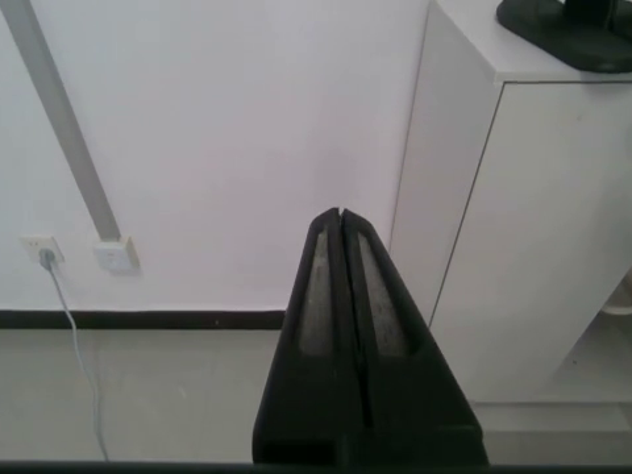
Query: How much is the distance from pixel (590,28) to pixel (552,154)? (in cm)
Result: 11.6 centimetres
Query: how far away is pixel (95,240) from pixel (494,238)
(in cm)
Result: 68.4 centimetres
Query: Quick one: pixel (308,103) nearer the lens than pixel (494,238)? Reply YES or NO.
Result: NO
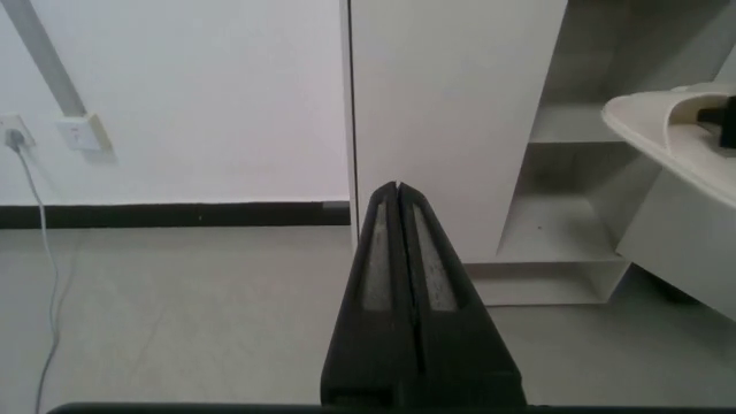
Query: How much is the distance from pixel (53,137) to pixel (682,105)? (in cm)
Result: 99.1 centimetres
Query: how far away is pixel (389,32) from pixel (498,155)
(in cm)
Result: 21.6 centimetres
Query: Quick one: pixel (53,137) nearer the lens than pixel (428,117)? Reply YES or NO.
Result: NO
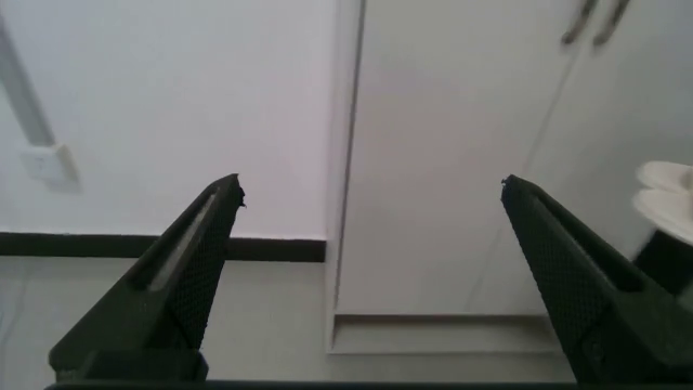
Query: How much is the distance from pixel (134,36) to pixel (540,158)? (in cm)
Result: 63.0 centimetres
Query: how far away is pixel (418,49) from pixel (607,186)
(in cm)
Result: 33.4 centimetres
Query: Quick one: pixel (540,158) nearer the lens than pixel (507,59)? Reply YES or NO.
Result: NO
